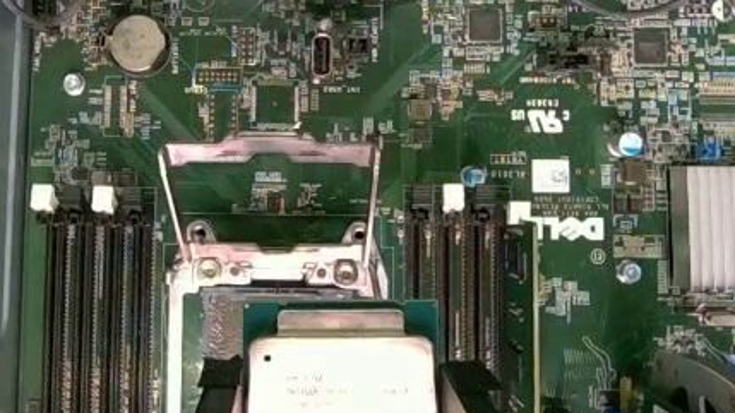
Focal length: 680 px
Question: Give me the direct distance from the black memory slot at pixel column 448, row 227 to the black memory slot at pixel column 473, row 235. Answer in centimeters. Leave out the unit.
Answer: 0.9

